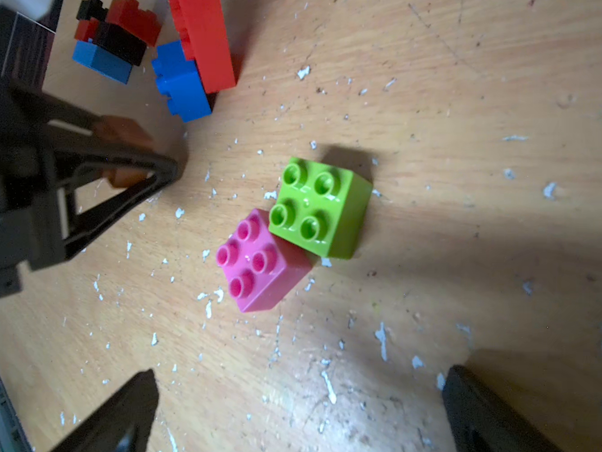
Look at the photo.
<question>How far must the fingertips go to be at the blue brick at 178,79 (centimetres)? Leave out the unit.</question>
<answer>15.8</answer>
<question>so is the pink brick at 265,265 left of the tool tip or what
Reply YES or NO.</question>
<answer>YES</answer>
<question>how far sideways is the green brick at 319,210 from the tool tip
[centimetres] Leave out the unit. Positive means left.</question>
<answer>-1.0</answer>
<question>How far is the pink brick at 265,265 beyond where the jaws currently end, along the gripper axis (centimetres)? Leave out the unit.</question>
<answer>3.6</answer>
